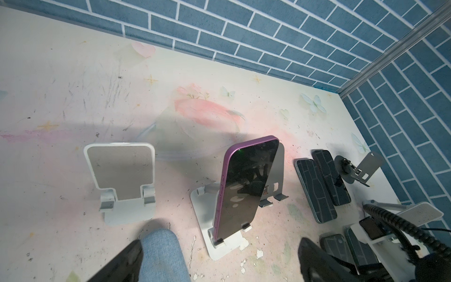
**Should a person facing the camera turn left to look at the empty white stand at pixel (120, 168)?**
No.

**If the two vertical halves of the frame changed places, would the empty white stand at pixel (120, 168) be found to the left of the centre line?**
No.

